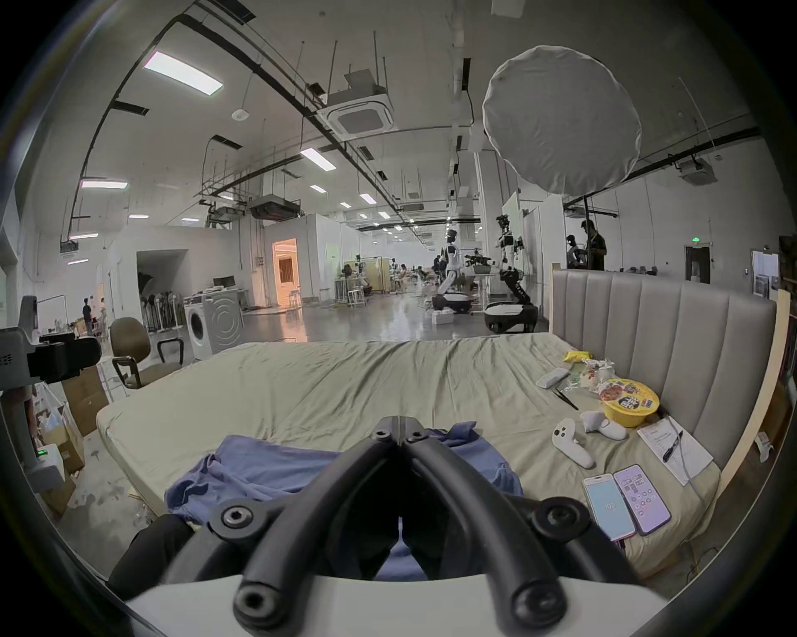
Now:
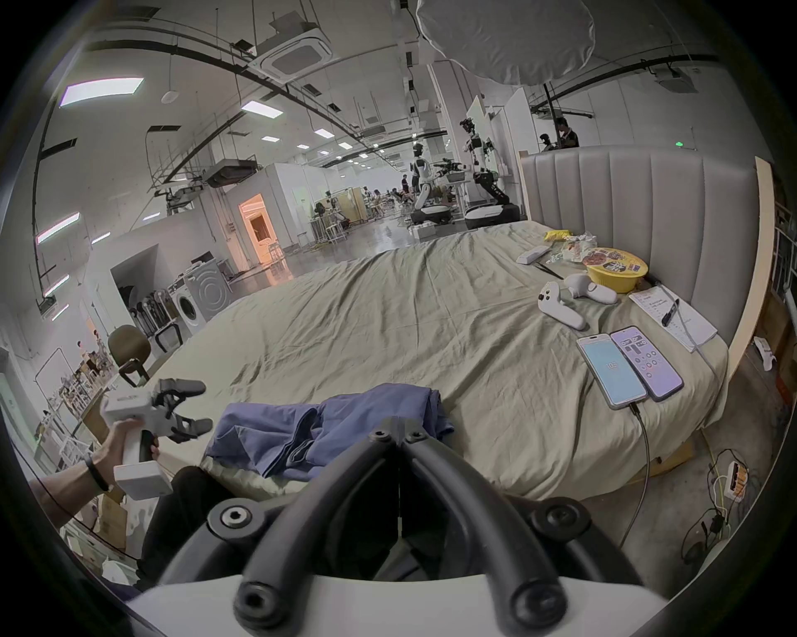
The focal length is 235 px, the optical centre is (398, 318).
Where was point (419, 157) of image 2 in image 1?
[451, 243]
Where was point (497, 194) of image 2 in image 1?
[519, 294]
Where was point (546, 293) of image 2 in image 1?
[561, 429]
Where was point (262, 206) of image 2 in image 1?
[293, 250]
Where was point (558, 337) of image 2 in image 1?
[566, 476]
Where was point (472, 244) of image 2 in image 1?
[493, 355]
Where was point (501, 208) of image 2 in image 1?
[521, 308]
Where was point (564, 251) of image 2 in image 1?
[583, 377]
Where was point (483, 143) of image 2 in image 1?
[515, 241]
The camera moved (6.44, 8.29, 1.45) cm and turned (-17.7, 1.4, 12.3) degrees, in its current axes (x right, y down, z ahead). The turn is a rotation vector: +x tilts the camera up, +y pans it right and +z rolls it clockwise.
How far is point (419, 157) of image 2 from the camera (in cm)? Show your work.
Match in image 1: (451, 243)
Lens distortion: too large to triangulate
Depth ≈ 345.1 cm
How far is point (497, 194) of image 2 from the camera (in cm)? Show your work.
Match in image 1: (519, 294)
Lens distortion: too large to triangulate
Depth ≈ 251.8 cm
